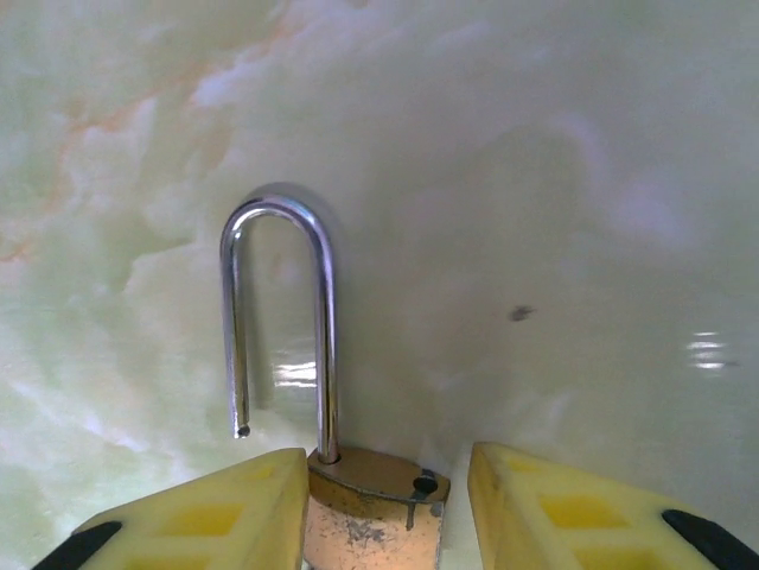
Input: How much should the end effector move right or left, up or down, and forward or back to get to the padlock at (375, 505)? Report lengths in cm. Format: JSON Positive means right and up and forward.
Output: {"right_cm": -0.3, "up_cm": -0.4, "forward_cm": -0.6}
